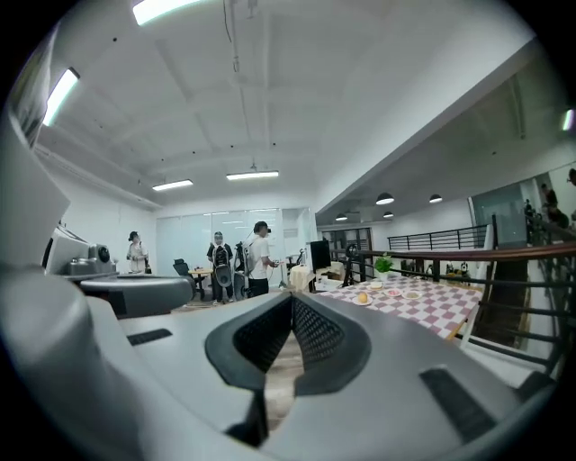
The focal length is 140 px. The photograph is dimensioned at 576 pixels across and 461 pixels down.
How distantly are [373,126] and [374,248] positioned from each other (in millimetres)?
8162

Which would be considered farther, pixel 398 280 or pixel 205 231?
pixel 205 231

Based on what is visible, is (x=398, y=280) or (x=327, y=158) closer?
(x=398, y=280)

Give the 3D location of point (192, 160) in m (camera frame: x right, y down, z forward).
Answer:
(-2.746, -1.823, 2.999)

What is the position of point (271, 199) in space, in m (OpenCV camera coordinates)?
(-0.655, -0.865, 4.137)

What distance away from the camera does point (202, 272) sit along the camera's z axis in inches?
112.53

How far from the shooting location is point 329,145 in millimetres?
2769

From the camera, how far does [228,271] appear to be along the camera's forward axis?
8.055 feet

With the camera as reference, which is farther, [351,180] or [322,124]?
[322,124]

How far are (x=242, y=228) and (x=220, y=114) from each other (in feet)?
9.750

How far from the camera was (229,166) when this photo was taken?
11.792ft

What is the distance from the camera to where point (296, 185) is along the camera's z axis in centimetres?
429.2

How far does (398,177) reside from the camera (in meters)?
4.437

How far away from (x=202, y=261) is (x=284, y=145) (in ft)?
13.681

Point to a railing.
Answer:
(531, 271)

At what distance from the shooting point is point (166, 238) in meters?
3.542

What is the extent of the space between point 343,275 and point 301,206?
2591mm

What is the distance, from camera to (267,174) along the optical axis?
2955 mm
